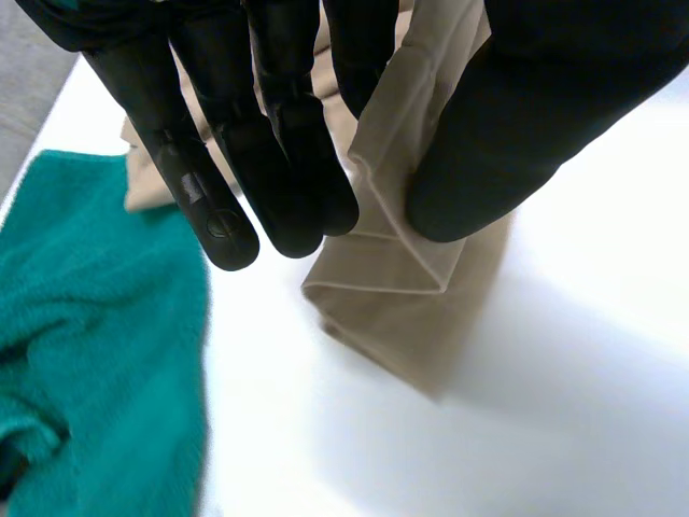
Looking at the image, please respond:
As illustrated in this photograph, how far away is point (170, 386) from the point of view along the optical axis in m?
0.255

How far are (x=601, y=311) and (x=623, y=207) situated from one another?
0.053 metres

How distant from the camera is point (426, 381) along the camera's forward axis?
0.200 meters

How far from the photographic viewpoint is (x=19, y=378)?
11.43 inches

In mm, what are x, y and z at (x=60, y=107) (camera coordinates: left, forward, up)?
(414, 609, 226)

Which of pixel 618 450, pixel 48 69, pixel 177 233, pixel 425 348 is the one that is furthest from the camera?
pixel 48 69

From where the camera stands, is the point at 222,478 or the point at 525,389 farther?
the point at 222,478

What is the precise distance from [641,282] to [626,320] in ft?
0.061

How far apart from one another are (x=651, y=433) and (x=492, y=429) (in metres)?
0.059

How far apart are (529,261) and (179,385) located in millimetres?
210

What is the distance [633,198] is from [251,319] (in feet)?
0.692

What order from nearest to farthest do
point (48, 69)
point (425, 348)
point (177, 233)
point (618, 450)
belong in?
1. point (618, 450)
2. point (425, 348)
3. point (177, 233)
4. point (48, 69)

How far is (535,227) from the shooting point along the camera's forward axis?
0.208m

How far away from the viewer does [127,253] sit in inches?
12.54

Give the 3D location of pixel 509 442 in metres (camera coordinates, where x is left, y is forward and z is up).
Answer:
(-0.070, 0.179, -0.077)

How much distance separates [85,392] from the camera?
271mm

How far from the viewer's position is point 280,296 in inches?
9.95

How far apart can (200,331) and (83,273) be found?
0.369ft

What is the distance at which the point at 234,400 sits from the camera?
0.238 metres

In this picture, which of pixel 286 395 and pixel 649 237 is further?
pixel 286 395

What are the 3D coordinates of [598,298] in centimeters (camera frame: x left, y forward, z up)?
(-11.2, 18.7, -1.6)

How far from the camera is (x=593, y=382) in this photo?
0.577ft

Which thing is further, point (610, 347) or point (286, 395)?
point (286, 395)
